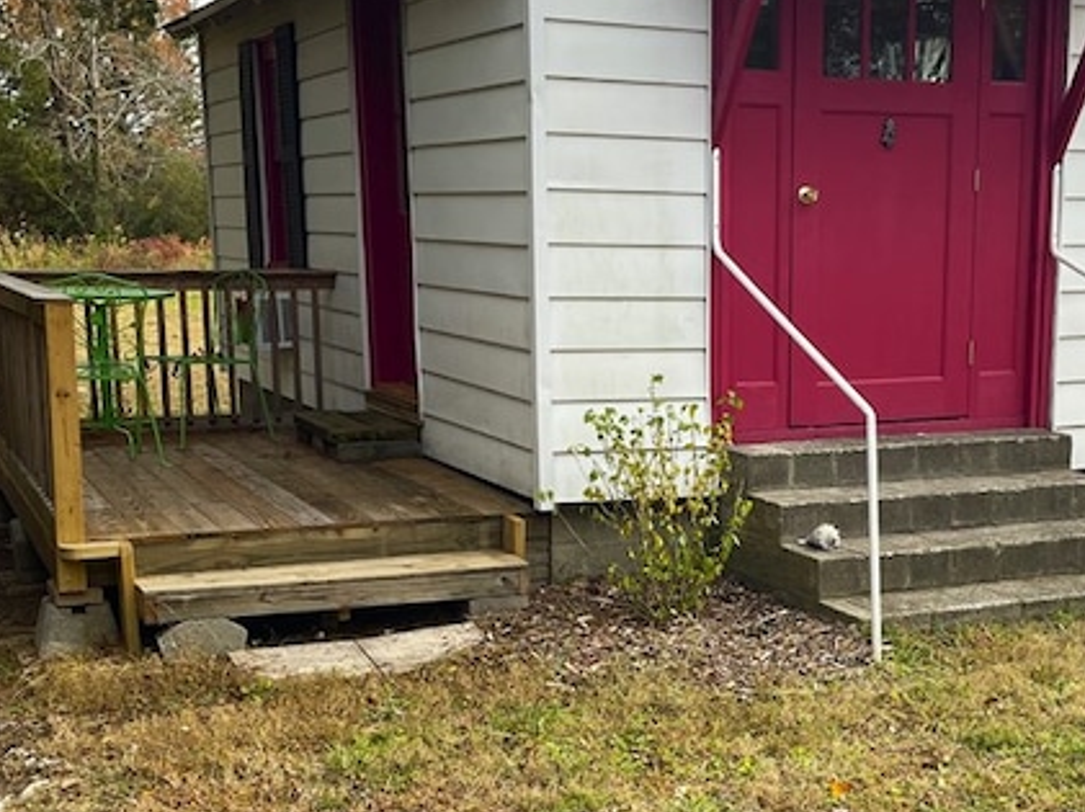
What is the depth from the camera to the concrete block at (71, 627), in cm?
568.8
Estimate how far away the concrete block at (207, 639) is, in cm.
558.2
